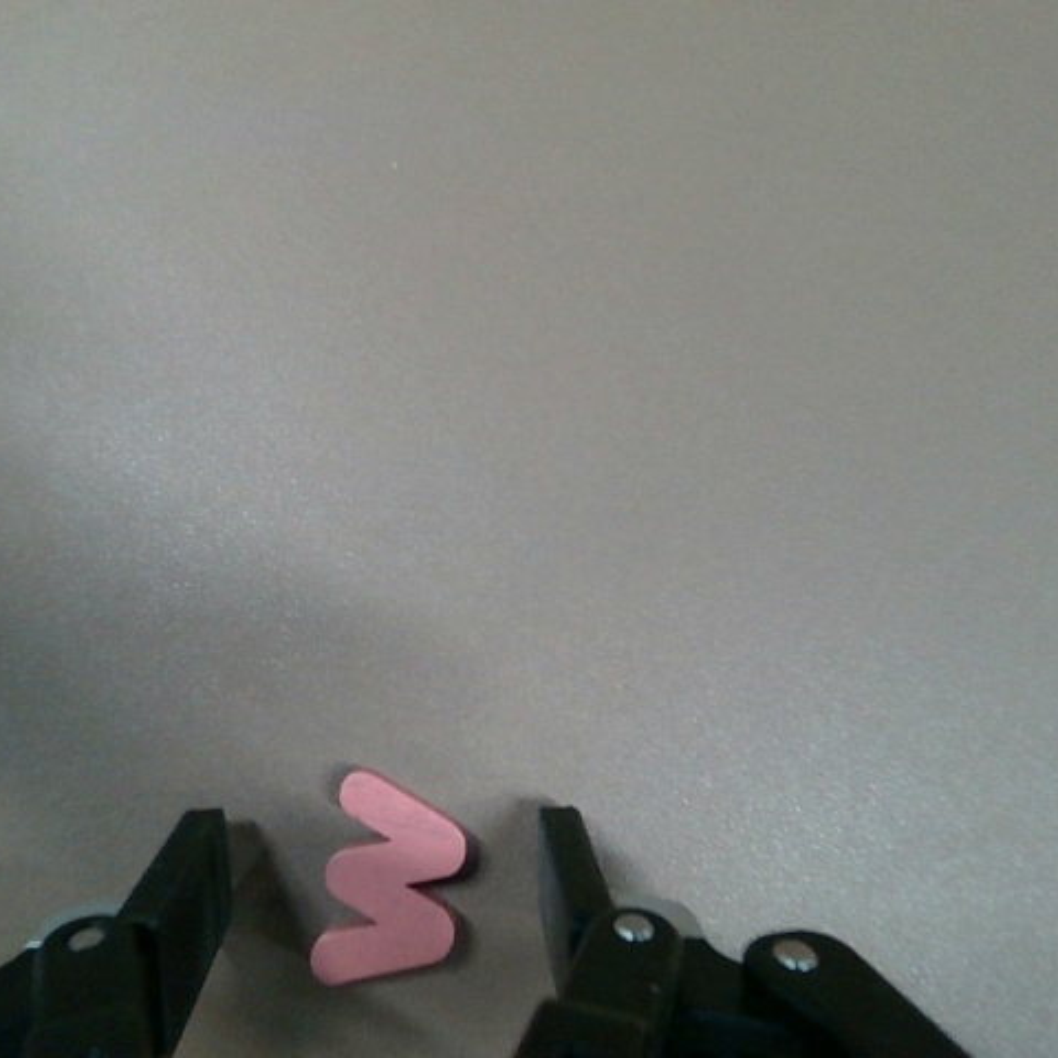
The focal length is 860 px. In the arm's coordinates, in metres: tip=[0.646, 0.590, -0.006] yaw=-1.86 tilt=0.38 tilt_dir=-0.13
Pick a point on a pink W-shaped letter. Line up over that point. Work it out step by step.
Pink W-shaped letter: at (389, 909)
Going straight down, the gripper lands at: (380, 842)
Error right in the picture: about 0.002 m
Error up in the picture: about -0.011 m
Picture right, in the arm's axes = (cos(yaw), sin(yaw)) = (cos(-1.86), sin(-1.86)) = (-0.285, -0.958)
Picture up, in the arm's axes = (-sin(yaw), cos(yaw)) = (0.958, -0.285)
Move = error right * picture right + error up * picture up = 0.002 * (-0.285, -0.958) + (-0.011) * (0.958, -0.285) = (-0.011, 0.001) m
Goal = tip + move = (0.646, 0.590) + (-0.011, 0.001) = (0.635, 0.591) m
Distance to move = sqrt((-0.011)^2 + 0.001^2) = 0.011 m
Lined up to begin with (within 0.02 m)? 0.011 < 0.02, so yes
